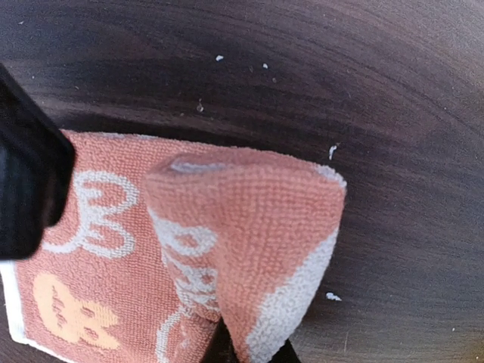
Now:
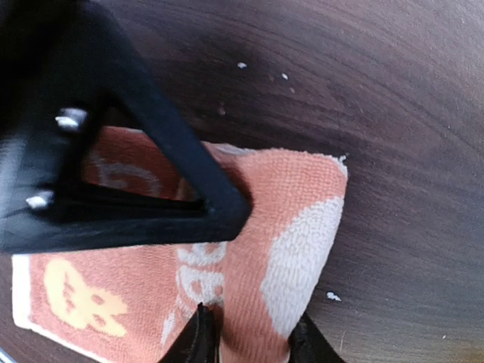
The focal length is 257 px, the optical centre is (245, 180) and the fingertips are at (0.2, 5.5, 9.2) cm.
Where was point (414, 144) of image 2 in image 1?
[408, 129]
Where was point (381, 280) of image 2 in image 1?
[383, 276]
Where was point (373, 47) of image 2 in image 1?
[358, 29]
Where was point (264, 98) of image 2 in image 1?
[244, 90]
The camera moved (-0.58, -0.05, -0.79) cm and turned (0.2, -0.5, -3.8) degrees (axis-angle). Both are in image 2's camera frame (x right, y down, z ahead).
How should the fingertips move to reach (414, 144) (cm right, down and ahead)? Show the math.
In image 1: (408, 129)
Lens distortion: too large to triangulate
Depth by eye ≈ 11.6 cm
Right of the camera ≈ 9.0 cm
Down from the camera ≈ -1.9 cm
From the fingertips = (right, down, depth) - fingertips = (9.0, -1.9, 11.6) - (0.2, 5.5, 9.2) = (8.8, -7.4, 2.4) cm
Is that point where the fingertips would close? no
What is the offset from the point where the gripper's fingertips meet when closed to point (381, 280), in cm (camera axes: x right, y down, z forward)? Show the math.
In image 1: (383, 276)
Lens distortion: too large to triangulate
Depth by eye ≈ 11.6 cm
Right of the camera ≈ 7.2 cm
Down from the camera ≈ 5.3 cm
From the fingertips = (right, down, depth) - fingertips = (7.2, 5.3, 11.6) - (0.2, 5.5, 9.2) = (7.0, -0.2, 2.4) cm
Is that point where the fingertips would close? no
